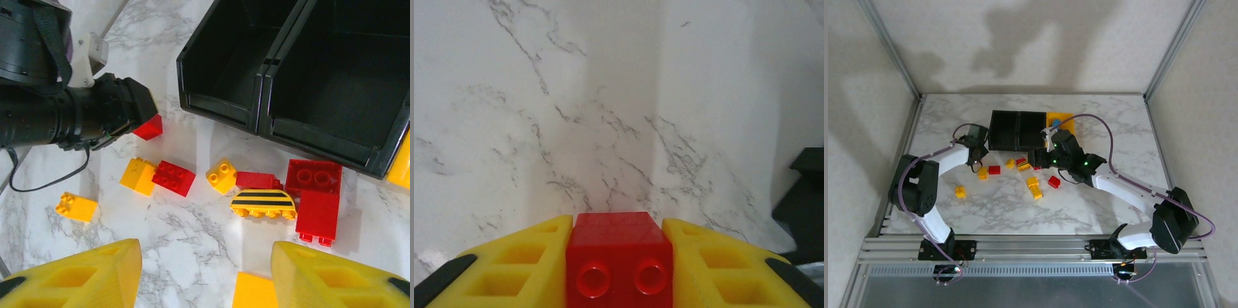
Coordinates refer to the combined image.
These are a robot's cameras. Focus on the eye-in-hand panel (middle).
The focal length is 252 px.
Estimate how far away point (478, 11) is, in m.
0.111
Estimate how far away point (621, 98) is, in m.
0.121
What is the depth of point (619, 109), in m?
0.120
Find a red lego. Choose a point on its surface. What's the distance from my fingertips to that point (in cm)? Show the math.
Where the fingertips would meet: pixel (620, 231), depth ~ 9.5 cm
Red lego: pixel (619, 260), depth ~ 7.7 cm
Ahead = object depth - fingertip depth = 7.7 - 9.5 = -1.8 cm
Right of the fingertips ~ -0.1 cm
Down from the fingertips ~ 0.4 cm
Distance = sqrt(ahead**2 + right**2 + down**2) = sqrt((-1.8)**2 + (-0.1)**2 + 0.4**2) = 1.8 cm
